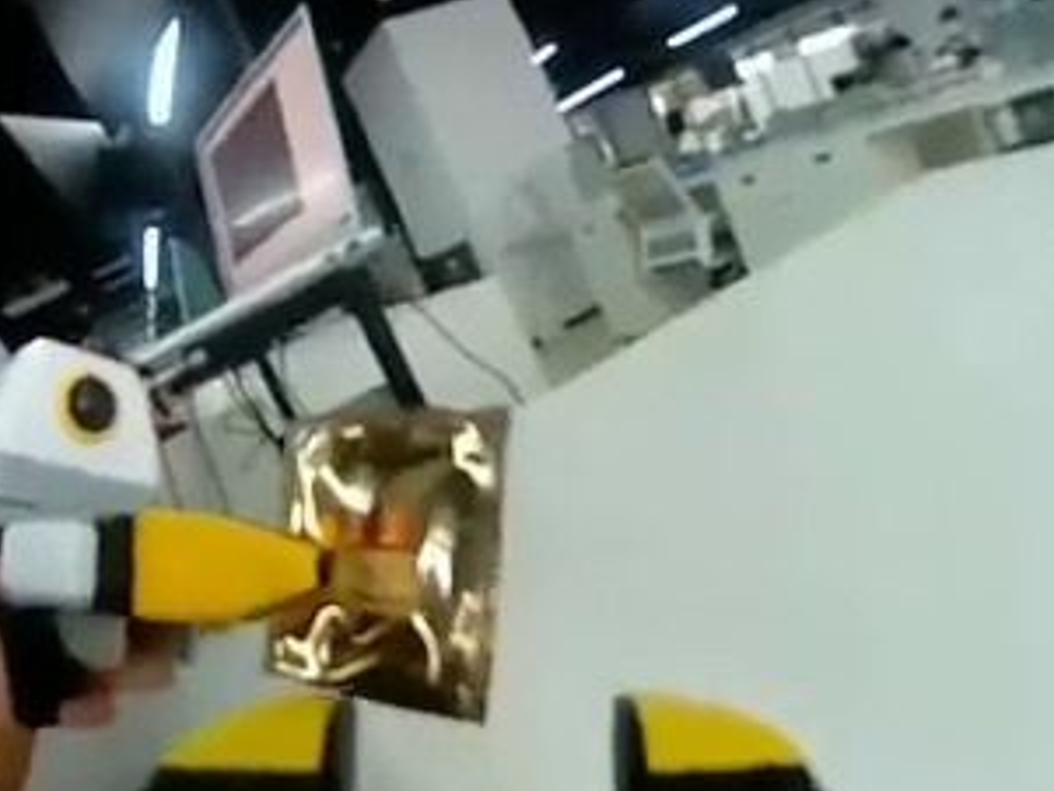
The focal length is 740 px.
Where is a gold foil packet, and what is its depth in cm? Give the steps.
Position in the image: (397, 495)
Endpoints: (376, 699), (404, 414)
Size in pixels = √((404 − 376)² + (699 − 414)²) = 286 px
True size ≈ 6.2 cm
Depth = focal length × true size ÷ size in pixels = 740 × 6.2 ÷ 286 = 16.0 cm
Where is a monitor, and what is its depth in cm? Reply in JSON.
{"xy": [274, 162], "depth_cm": 74.9}
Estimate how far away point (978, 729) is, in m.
0.129
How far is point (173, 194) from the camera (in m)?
1.422
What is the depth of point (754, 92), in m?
4.496
